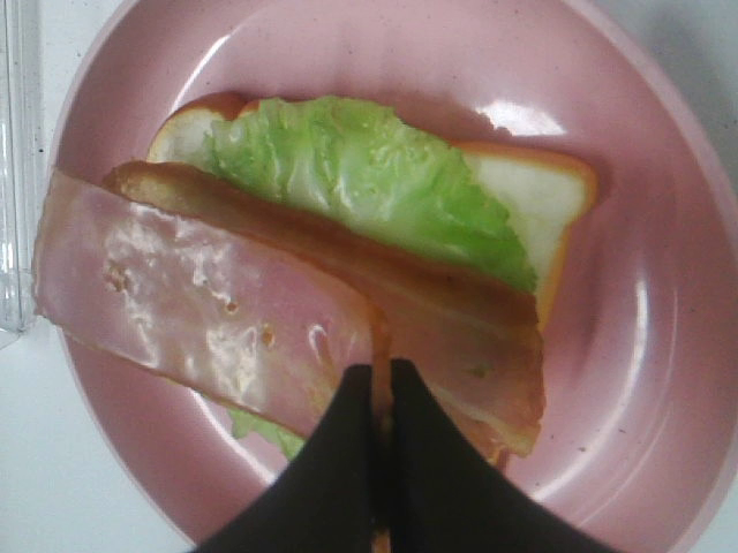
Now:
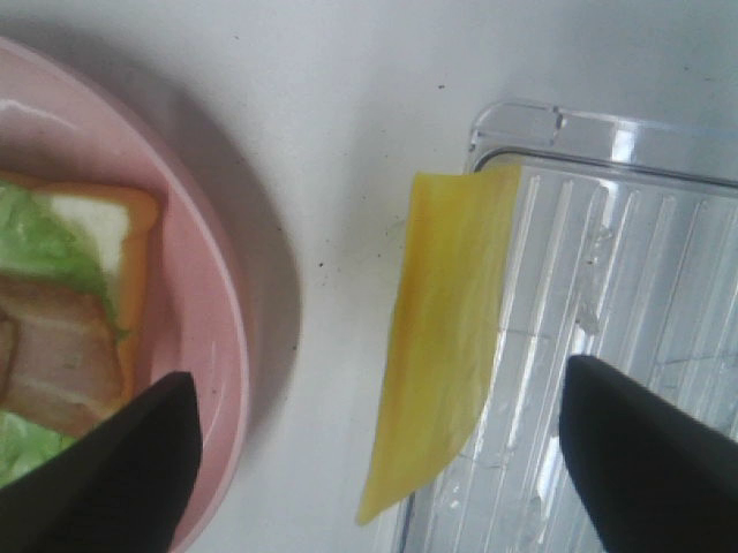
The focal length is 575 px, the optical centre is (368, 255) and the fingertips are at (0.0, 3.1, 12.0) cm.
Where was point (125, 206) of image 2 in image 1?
[579, 180]
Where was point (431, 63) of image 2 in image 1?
out of view
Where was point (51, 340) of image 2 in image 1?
[460, 338]
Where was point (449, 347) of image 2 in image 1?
out of view
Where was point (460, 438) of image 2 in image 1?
out of view
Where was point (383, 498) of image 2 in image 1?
out of view
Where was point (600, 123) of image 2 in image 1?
out of view
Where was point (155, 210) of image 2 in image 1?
[595, 190]
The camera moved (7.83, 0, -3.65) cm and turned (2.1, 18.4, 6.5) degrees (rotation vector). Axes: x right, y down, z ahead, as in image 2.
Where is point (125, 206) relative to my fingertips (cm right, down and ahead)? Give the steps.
Match in image 1: (579, 180)
Lens distortion: small
With the camera's turn undone = (579, 180) rotated by (-2.1, -18.4, -6.5) degrees = (378, 193)
Disparity in x = 378 − 125 = 253 px
Pixels from centre = 378 − 368 = 10 px
Depth = (focal length × move right − pixels from centre × move ahead) ÷ disparity = (575 × 7.83 − 10 × (-3.65)) ÷ 253 = (4502.25 − (-36.5)) ÷ 253 = 4538.75 ÷ 253 = 17.9 cm
Right of the camera = (x − centre x) × depth ÷ focal length = (125 − 368) × 17.9 ÷ 575 = -7.6 cm
Down from the camera = (y − centre y) × depth ÷ focal length = (206 − 255) × 17.9 ÷ 575 = -1.5 cm
Offset = (right, down, depth) − fingertips = (-7.6, -1.5, 17.9) − (0.0, 3.1, 12.0) = (-7.6, -4.6, 5.9) cm
Between the fingers? no
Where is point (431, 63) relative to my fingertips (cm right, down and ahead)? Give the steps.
Match in image 1: out of view, so can't triangulate
Depth ≈ 18.8 cm
Right of the camera = (x − centre x) × depth ÷ focal length = (431 − 368) × 18.8 ÷ 575 = 2.1 cm
Down from the camera = (y − centre y) × depth ÷ focal length = (63 − 255) × 18.8 ÷ 575 = -6.3 cm
Offset = (right, down, depth) − fingertips = (2.1, -6.3, 18.8) − (0.0, 3.1, 12.0) = (2.1, -9.4, 6.8) cm
Between the fingers? no
